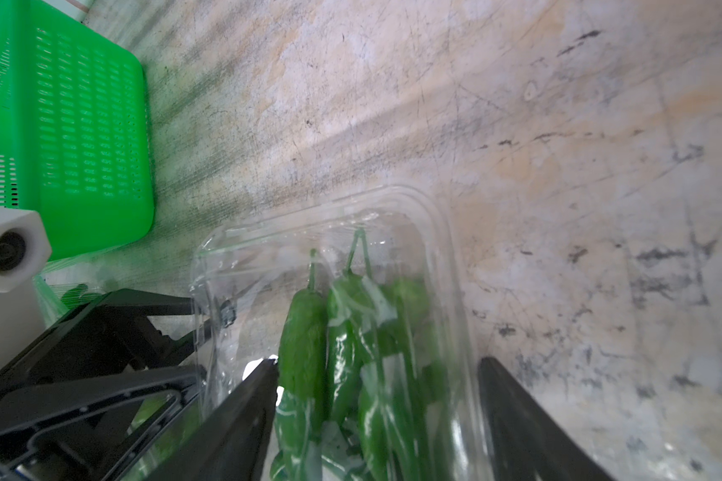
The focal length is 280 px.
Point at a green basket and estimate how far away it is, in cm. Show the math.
Location: (66, 151)
Edges: (68, 17), (68, 256)
Apparent size = 256 − 17 = 239 px
True size ≈ 20.6 cm
Depth = focal length × true size / apparent size = 280 × 20.6 / 239 = 24.1 cm
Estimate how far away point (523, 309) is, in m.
0.126
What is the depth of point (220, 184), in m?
0.246
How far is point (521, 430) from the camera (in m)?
0.070
